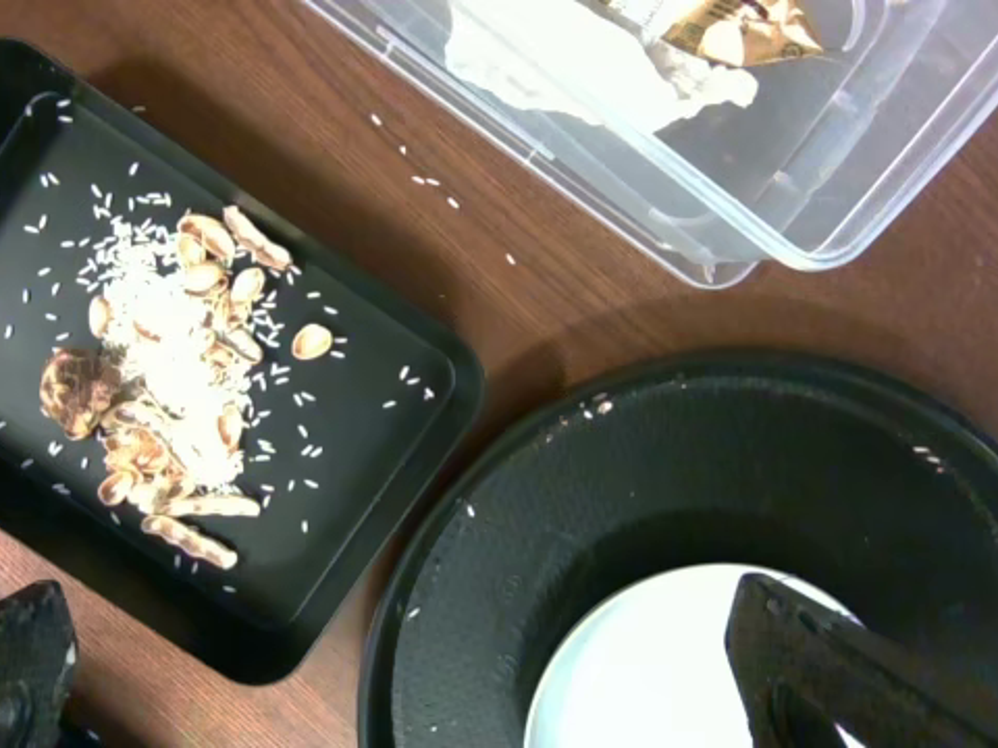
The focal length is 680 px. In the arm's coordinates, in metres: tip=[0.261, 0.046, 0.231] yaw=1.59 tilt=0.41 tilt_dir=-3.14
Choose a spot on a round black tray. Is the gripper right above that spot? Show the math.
Round black tray: pixel (772, 460)
Where the gripper would land: (401, 423)
Error right in the image ~ 0.185 m
Error up in the image ~ -0.017 m
Image right, in the arm's axes = (cos(yaw), sin(yaw)) = (cos(1.59), sin(1.59)) = (-0.019, 1.000)
Image up, in the arm's axes = (-sin(yaw), cos(yaw)) = (-1.000, -0.019)
Move = error right * image right + error up * image up = 0.185 * (-0.019, 1.000) + (-0.017) * (-1.000, -0.019) = (0.013, 0.185) m
Target = tip + move = (0.261, 0.046) + (0.013, 0.185) = (0.274, 0.231) m
Length of the move = sqrt(0.013**2 + 0.185**2) = 0.185 m
Lined up (within 0.02 m)? 0.185 >= 0.02, so no
